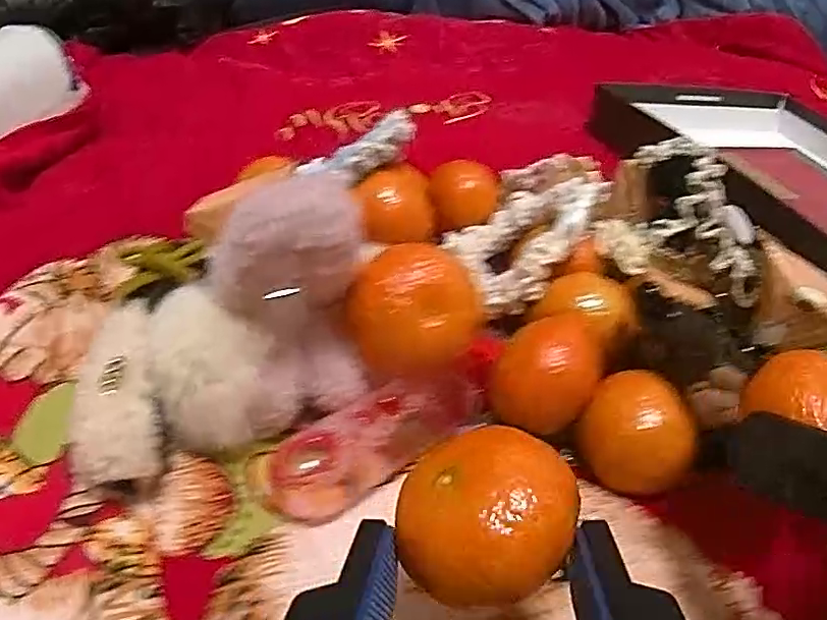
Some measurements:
In a left-to-right mirrored copy of this picture, which half holds the fluffy pink toy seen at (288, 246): left or right? Answer: Right
Would cropping away the right half of the photo leave the fluffy pink toy in it? Answer: Yes
Using top-left origin pixel coordinates, which of the tangerine seen at (487, 513) or the fluffy pink toy has the maximum vertical coordinate? Answer: The tangerine
If paint floods the photo upward from the bottom, does the fluffy pink toy stay clear of it longer than the tangerine seen at (487, 513)? Answer: Yes
